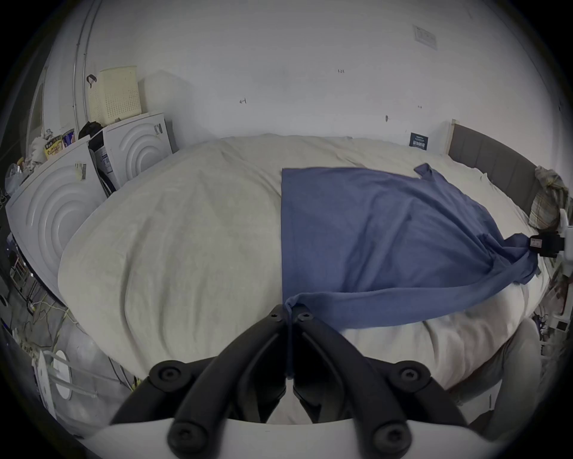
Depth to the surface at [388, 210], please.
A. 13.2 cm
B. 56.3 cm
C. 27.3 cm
C.
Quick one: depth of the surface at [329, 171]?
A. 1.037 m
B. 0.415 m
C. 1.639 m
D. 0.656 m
B.
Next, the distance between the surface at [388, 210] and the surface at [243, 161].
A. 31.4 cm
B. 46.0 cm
B.
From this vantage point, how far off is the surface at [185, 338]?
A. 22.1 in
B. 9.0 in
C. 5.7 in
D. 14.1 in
C.
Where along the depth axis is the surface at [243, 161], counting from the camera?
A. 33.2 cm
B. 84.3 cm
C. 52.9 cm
C.
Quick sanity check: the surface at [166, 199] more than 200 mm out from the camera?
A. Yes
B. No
A.
